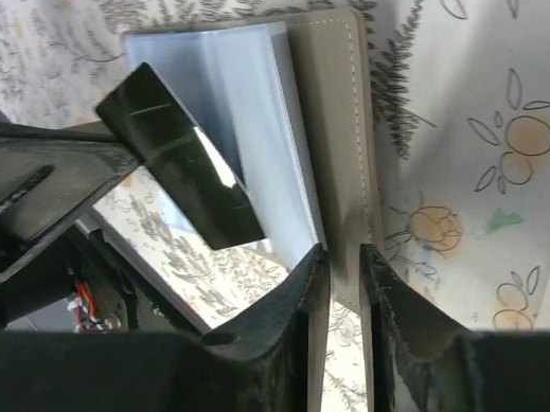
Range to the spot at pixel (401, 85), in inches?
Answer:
About 5.4 in.
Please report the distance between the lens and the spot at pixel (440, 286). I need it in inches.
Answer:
About 6.0 in.
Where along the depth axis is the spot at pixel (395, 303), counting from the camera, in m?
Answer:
About 0.090 m.
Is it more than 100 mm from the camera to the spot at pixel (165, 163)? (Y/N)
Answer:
Y.
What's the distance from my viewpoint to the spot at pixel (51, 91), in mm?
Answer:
About 355 mm.
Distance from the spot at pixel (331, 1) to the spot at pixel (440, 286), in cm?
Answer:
About 10.2 cm.
